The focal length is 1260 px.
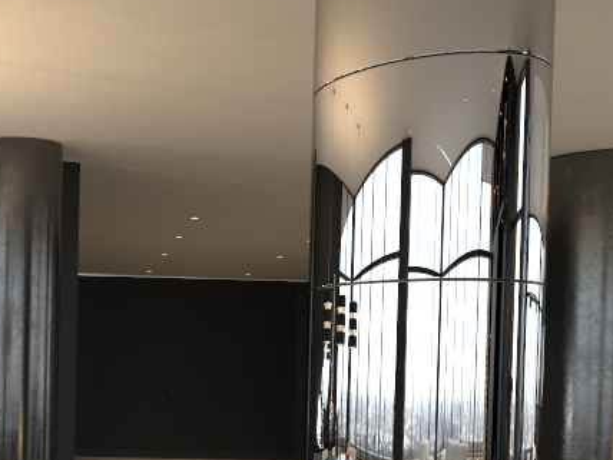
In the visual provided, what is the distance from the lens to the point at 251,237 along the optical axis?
1368cm

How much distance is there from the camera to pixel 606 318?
842 centimetres

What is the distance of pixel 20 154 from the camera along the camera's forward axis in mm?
8110

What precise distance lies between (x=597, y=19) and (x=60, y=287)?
4.54 metres

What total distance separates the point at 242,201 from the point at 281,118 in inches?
136

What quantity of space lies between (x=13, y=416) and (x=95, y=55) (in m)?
2.82

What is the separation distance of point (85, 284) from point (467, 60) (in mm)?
15848

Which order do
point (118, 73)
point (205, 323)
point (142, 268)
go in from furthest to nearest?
point (205, 323) → point (142, 268) → point (118, 73)

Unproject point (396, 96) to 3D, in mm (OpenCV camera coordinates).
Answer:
(235, -352, 3571)

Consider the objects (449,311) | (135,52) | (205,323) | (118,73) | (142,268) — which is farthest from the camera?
(205,323)

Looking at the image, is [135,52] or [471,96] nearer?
[471,96]

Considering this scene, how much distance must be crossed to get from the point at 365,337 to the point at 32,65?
10.9 ft

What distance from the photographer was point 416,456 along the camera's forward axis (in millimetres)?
3405

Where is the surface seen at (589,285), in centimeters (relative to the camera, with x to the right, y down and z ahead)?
(181, 38, 850)

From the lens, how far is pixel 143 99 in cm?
708

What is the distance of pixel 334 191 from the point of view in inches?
147

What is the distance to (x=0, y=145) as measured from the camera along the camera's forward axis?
26.7ft

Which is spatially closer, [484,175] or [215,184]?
[484,175]

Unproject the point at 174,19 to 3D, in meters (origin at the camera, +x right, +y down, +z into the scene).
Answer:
(-0.57, -0.89, 5.55)

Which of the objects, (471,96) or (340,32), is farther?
(340,32)

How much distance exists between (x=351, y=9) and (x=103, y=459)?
15203mm

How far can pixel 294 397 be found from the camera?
1927 centimetres

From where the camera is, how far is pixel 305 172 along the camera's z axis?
9499 mm
